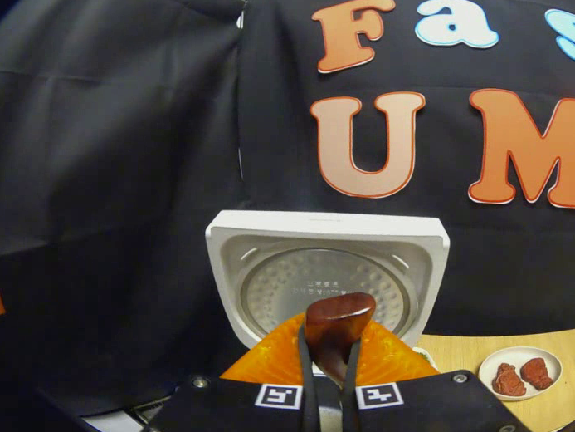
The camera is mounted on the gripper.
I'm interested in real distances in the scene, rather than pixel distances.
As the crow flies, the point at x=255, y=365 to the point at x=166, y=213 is 667 millimetres.
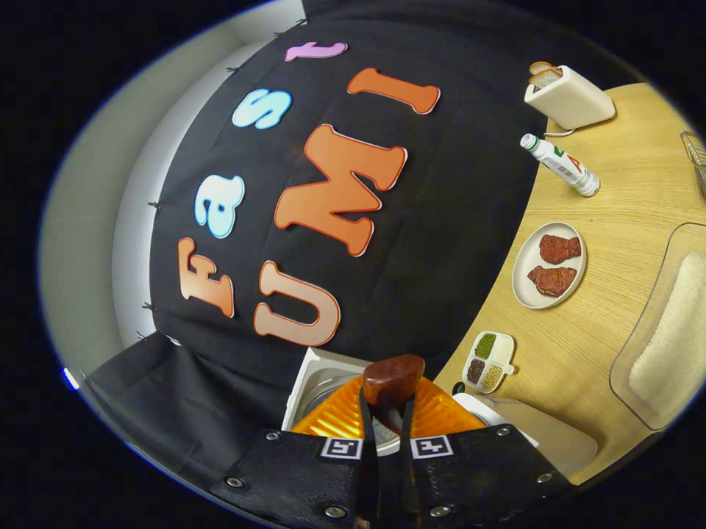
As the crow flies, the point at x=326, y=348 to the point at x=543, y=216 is 850 millimetres.
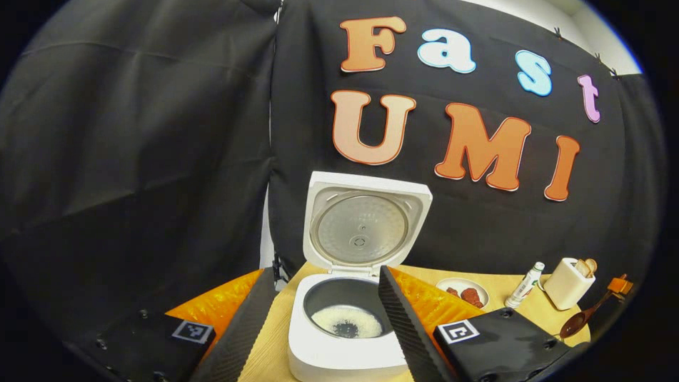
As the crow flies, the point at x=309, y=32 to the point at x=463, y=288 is 1379 millimetres.
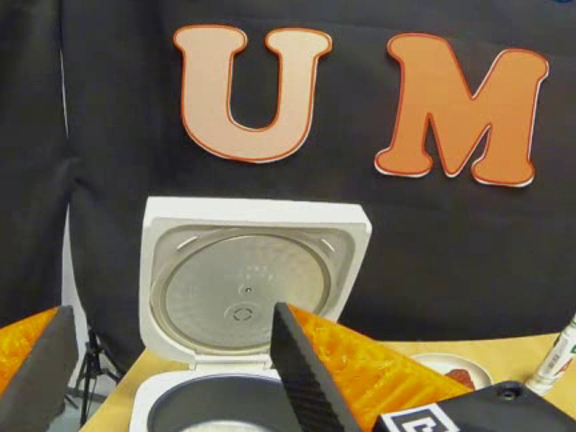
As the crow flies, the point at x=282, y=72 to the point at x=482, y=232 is 586 millimetres.
